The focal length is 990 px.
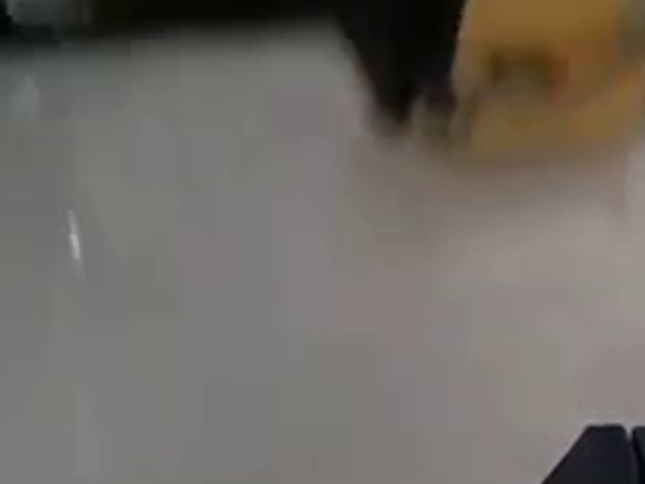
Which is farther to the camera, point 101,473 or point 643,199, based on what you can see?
point 643,199

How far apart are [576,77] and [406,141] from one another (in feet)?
0.409

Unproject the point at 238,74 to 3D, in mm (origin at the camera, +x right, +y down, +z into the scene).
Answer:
(-42, -90, 563)

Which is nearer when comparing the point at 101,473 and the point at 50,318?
the point at 101,473

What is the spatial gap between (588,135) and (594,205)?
0.194 ft

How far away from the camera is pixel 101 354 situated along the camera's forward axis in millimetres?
377

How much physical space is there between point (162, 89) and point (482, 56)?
6.91 inches

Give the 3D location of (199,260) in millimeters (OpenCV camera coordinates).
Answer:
(-48, 8, 425)

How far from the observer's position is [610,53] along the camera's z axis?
0.550 metres

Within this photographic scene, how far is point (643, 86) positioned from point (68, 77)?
0.297 meters

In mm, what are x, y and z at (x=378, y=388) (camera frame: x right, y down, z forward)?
(22, 54, 366)

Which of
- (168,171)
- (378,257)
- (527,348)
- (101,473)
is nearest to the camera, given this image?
(101,473)

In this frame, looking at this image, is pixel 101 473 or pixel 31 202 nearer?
pixel 101 473

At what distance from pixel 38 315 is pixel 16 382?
36 mm

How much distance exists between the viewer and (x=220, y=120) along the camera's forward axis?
521 millimetres

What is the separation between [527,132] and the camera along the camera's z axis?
1.645ft

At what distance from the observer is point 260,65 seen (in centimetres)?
57.2

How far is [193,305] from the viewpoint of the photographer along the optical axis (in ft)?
1.315

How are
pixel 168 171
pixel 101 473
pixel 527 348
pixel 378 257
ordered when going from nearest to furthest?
pixel 101 473, pixel 527 348, pixel 378 257, pixel 168 171

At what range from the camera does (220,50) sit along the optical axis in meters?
0.586

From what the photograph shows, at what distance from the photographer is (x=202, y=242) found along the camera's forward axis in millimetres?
435

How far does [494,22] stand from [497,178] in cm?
12.0

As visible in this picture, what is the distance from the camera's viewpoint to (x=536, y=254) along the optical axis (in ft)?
1.435
